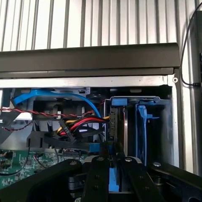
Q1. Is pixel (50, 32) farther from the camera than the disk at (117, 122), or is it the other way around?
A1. pixel (50, 32)

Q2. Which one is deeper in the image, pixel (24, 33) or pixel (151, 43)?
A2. pixel (24, 33)

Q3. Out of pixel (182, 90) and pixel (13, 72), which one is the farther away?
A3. pixel (182, 90)

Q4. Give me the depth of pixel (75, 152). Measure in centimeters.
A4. 31.7

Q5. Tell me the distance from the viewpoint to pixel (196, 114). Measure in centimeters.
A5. 31.7

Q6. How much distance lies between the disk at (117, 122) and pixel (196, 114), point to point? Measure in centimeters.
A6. 21.1

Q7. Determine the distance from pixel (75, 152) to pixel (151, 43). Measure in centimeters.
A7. 23.7

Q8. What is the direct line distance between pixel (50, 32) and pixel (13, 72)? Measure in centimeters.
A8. 24.6

